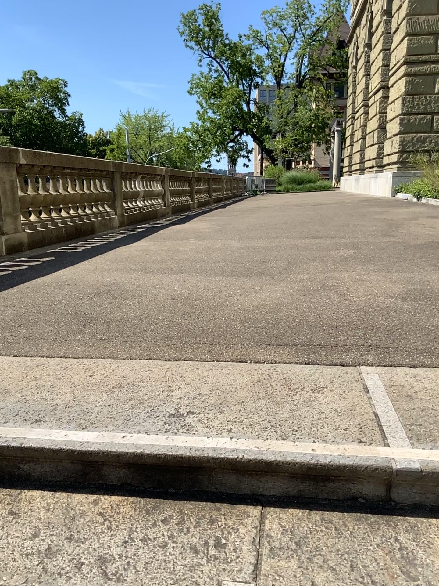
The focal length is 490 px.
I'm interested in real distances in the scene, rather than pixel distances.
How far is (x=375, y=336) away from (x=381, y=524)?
1.03m

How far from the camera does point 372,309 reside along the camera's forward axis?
8.40 feet

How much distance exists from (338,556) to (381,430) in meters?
0.37

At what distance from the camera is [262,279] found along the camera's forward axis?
343 centimetres

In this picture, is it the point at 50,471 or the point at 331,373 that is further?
the point at 331,373

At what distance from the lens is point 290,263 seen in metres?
4.00

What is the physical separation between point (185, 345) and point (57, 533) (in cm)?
94

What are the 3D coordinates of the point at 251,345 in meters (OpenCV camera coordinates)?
(0.14, 0.24, 2.01)

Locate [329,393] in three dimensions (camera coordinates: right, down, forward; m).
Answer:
(0.36, 0.35, 1.58)

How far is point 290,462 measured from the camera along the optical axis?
1246 millimetres

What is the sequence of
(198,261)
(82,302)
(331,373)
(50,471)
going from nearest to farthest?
(50,471), (331,373), (82,302), (198,261)

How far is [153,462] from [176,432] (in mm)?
99

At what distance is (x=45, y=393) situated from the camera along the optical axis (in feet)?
5.31

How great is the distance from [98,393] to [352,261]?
9.22 ft

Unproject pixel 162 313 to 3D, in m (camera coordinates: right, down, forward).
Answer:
(-0.30, 0.14, 2.57)

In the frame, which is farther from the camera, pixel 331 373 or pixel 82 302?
pixel 82 302

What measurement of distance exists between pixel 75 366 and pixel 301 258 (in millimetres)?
2691

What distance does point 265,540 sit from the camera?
3.77ft

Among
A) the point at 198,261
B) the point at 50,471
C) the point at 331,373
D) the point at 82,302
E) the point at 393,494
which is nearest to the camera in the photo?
the point at 393,494

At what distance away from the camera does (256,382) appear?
5.52ft

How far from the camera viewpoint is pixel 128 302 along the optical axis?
9.35 feet

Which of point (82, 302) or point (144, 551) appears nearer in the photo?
point (144, 551)

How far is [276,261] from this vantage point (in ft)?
13.5
